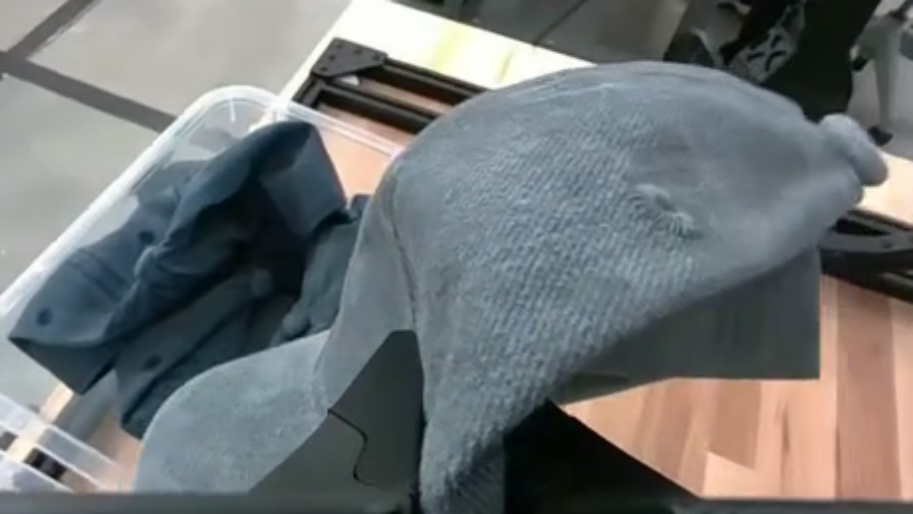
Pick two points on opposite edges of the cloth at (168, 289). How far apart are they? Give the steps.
Real size ≈ 17.6 cm
Edge pixels: (42, 362), (342, 190)
Size in the image = sqrt((342 - 42)^2 + (362 - 190)^2) = 346 px
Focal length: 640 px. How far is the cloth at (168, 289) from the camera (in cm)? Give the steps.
Depth = focal length * real size / size in the image = 640 * 17.6 / 346 = 32.6 cm
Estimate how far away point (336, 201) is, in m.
0.330
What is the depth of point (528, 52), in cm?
69.6
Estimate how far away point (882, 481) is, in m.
0.455
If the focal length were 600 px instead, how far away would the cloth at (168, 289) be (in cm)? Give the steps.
Depth = focal length * real size / size in the image = 600 * 17.6 / 346 = 30.5 cm
